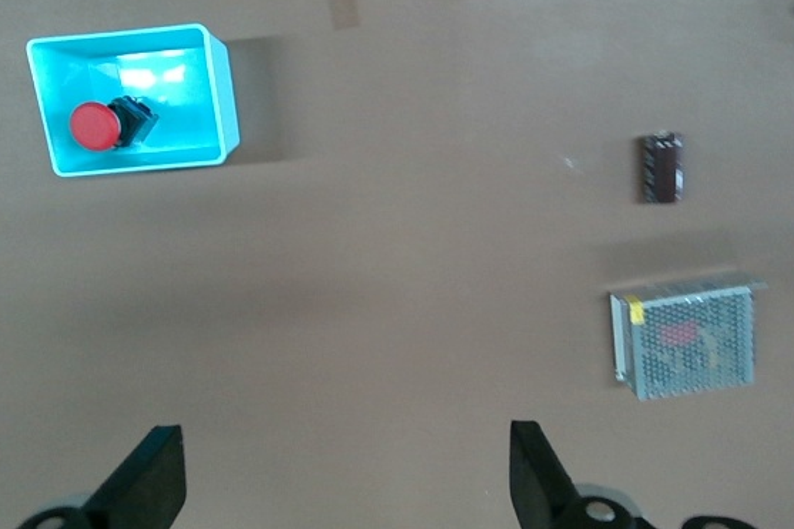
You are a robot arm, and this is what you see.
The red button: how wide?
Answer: To fit around the red button, the fingers should spread 0.038 meters.
